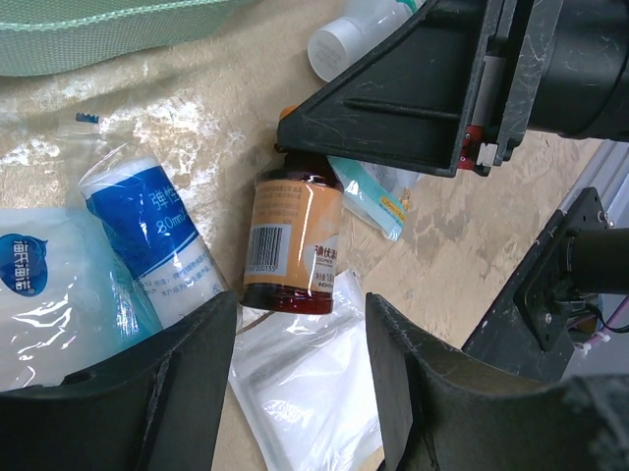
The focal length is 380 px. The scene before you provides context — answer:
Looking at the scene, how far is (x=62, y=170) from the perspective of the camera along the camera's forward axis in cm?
15.5

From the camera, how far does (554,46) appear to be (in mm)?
147

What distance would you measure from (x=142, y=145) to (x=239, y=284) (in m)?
0.080

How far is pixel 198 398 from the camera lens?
9.9cm

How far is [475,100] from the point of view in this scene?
6.09 inches

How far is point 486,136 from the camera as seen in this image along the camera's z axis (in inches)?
6.23

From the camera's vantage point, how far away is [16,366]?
129 millimetres

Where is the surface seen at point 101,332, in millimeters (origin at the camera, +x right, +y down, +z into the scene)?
(-84, 36, 145)

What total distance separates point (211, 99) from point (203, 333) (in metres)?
0.133

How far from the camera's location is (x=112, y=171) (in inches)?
5.57

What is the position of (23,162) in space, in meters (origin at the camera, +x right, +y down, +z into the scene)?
(-0.116, -0.030, 0.147)

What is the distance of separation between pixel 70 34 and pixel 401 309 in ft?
0.743

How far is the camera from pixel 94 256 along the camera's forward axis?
0.491ft

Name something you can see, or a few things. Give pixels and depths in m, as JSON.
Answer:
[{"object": "brown bottle", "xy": [292, 245], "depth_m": 0.167}, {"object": "blue-and-white bandage roll", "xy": [157, 240], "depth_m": 0.147}]

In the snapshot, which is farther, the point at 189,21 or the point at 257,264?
the point at 257,264

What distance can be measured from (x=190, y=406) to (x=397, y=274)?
0.621 ft

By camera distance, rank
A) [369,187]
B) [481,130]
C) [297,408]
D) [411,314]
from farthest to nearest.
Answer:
1. [411,314]
2. [369,187]
3. [297,408]
4. [481,130]

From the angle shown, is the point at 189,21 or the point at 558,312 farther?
the point at 558,312
